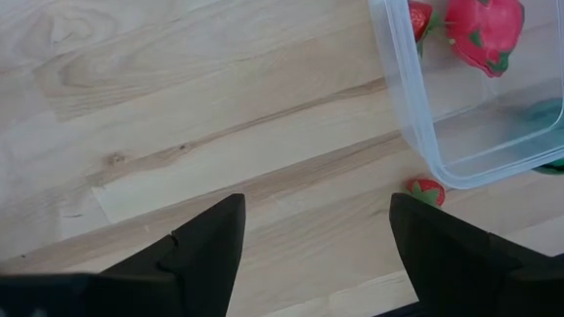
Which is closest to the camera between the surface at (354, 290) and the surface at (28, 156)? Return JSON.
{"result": "surface at (28, 156)"}
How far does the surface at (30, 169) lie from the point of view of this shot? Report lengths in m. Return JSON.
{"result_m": 0.263}
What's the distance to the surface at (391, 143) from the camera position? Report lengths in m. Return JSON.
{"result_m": 0.275}
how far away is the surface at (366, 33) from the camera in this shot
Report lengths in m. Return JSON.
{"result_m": 0.249}
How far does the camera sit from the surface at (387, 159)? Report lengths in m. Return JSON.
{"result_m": 0.279}
